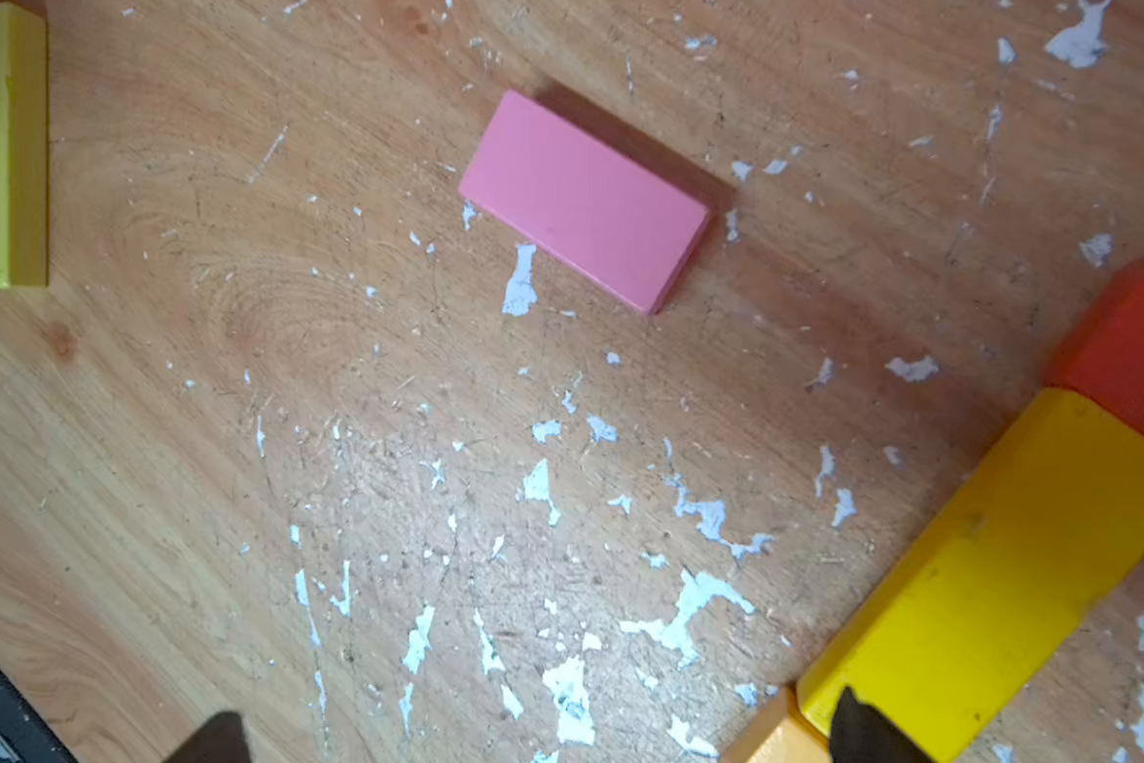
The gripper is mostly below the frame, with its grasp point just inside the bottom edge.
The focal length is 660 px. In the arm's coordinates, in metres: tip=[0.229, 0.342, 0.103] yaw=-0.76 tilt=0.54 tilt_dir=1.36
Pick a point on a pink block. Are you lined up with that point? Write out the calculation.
Pink block: at (584, 202)
Going straight down, the gripper lands at: (641, 567)
Gap right in the image ≈ -0.013 m
Gap up in the image ≈ 0.090 m
Image right, in the arm's axes = (cos(yaw), sin(yaw)) = (cos(-0.76), sin(-0.76)) = (0.725, -0.689)
Image up, in the arm's axes = (-sin(yaw), cos(yaw)) = (0.689, 0.725)
Move = gap right * image right + gap up * image up = -0.013 * (0.725, -0.689) + 0.090 * (0.689, 0.725) = (0.053, 0.074) m
Target = tip + move = (0.229, 0.342) + (0.053, 0.074) = (0.282, 0.416) m
Length of the move = sqrt(0.053^2 + 0.074^2) = 0.091 m
Lined up (within 0.02 m)? 0.091 >= 0.02, so no
